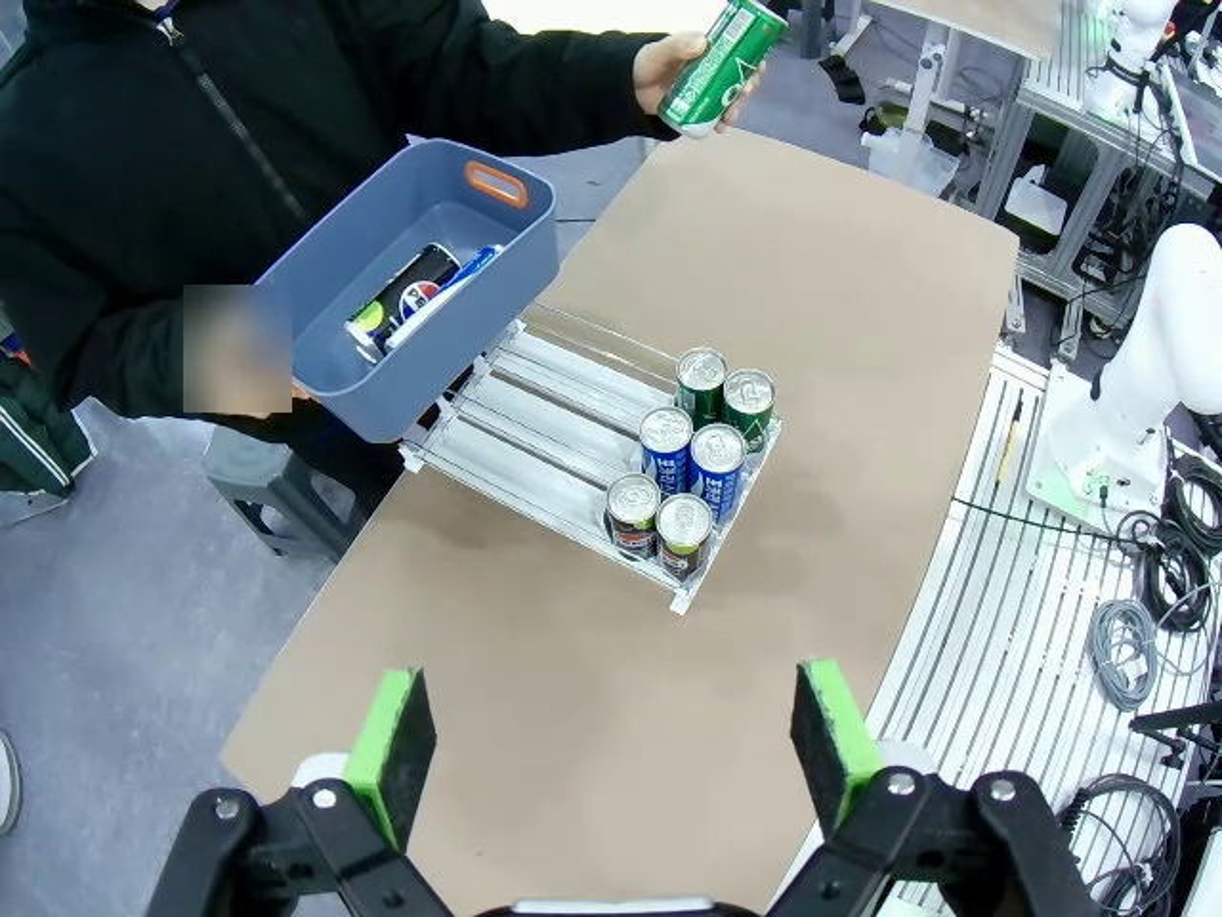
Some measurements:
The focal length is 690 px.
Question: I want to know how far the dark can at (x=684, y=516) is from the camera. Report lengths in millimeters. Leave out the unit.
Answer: 623

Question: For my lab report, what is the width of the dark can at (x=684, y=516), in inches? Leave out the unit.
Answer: 1.8

